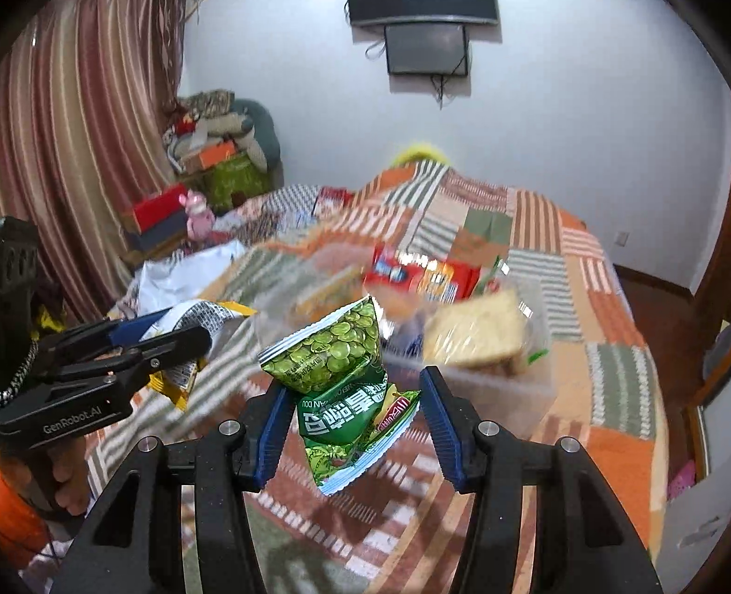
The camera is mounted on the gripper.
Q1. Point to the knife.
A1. I don't see the knife anywhere in the frame.

Q2. Which of the spot at <560, 383> and the spot at <173, 211> is the camera farther from? Use a full sentence.
A2. Given the spot at <560, 383> and the spot at <173, 211>, the farther one from the lens is the spot at <173, 211>.

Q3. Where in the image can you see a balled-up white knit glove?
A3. I can't tell, because I don't see any balled-up white knit glove.

Q4. quick check: the spot at <334, 131> or the spot at <601, 273> closer to cam? Use a full sentence.
A4. Of the spot at <334, 131> and the spot at <601, 273>, the one in front from the camera's view is the spot at <601, 273>.

Q5. What depth does the camera see the green pea pack at? Use a full sentence.
A5. Judging by eye, the green pea pack is 10.7 cm from the camera.

